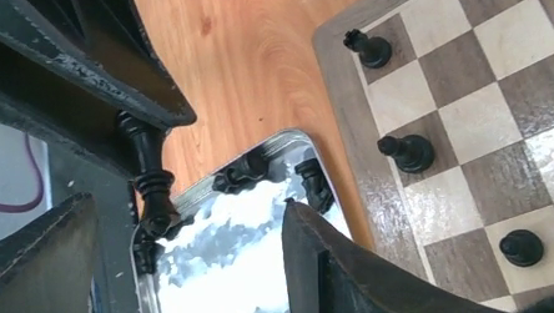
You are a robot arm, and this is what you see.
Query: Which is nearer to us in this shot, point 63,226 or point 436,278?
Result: The nearer one is point 63,226.
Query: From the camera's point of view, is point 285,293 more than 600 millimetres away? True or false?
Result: False.
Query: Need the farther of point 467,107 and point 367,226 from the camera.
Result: The more distant is point 367,226.
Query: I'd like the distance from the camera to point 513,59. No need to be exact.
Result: About 261 millimetres.
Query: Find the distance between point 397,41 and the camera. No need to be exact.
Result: Close to 299 millimetres.
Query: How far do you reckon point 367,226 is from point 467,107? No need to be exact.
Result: Close to 89 millimetres.
